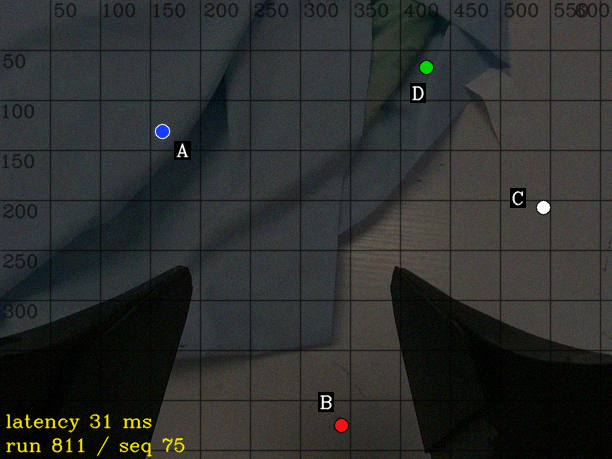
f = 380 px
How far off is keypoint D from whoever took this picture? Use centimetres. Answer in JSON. {"value_cm": 30.9}
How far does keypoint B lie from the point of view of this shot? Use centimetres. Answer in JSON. {"value_cm": 27.7}
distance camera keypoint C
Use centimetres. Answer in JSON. {"value_cm": 27.8}
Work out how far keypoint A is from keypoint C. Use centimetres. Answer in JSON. {"value_cm": 29.2}
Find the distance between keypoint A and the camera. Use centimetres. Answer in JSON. {"value_cm": 28.0}
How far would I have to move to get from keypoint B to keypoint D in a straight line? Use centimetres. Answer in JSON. {"value_cm": 29.2}
